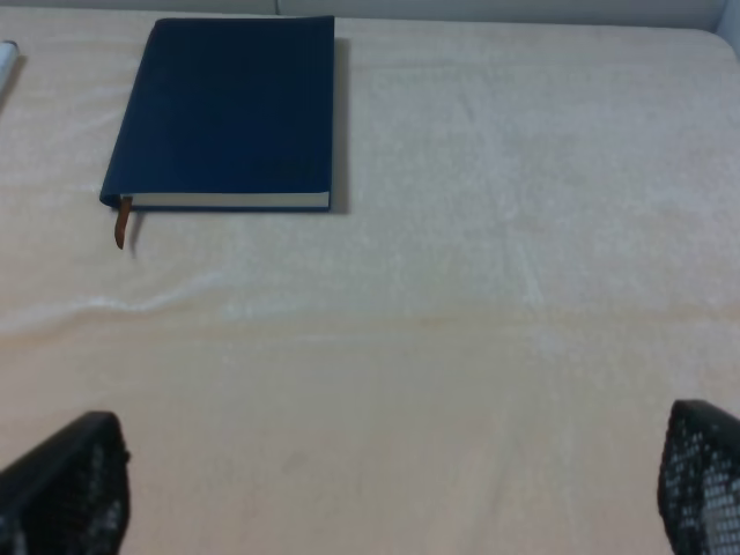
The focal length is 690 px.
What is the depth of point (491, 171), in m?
0.524
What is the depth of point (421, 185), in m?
0.513
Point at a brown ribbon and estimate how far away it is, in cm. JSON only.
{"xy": [121, 223], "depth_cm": 47.0}
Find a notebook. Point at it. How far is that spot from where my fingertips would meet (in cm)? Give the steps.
Where the fingertips would meet: pixel (394, 460), depth ≈ 12.0 cm
Notebook: pixel (224, 109), depth ≈ 53.1 cm
Ahead = object depth - fingertip depth = 53.1 - 12.0 = 41.1 cm
Right of the fingertips ≈ -11.3 cm
Down from the fingertips ≈ -16.2 cm
Distance = sqrt(ahead^2 + right^2 + down^2) = sqrt(41.1^2 + (-11.3)^2 + (-16.2)^2) = 45.6 cm
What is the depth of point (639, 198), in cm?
51.1
